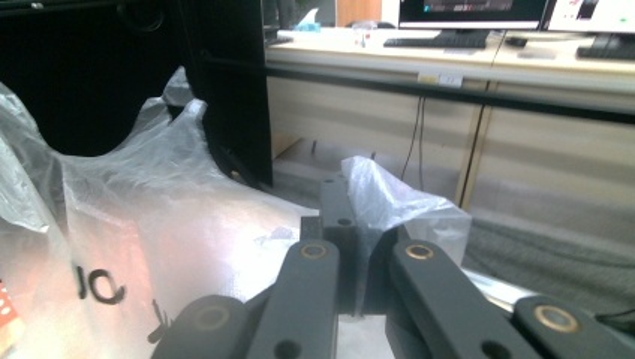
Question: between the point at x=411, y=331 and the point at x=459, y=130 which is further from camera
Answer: The point at x=459, y=130.

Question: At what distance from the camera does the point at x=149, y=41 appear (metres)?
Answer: Around 1.37m.

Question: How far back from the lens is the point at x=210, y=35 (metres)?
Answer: Around 1.39m.

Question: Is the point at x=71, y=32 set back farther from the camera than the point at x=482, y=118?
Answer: No.

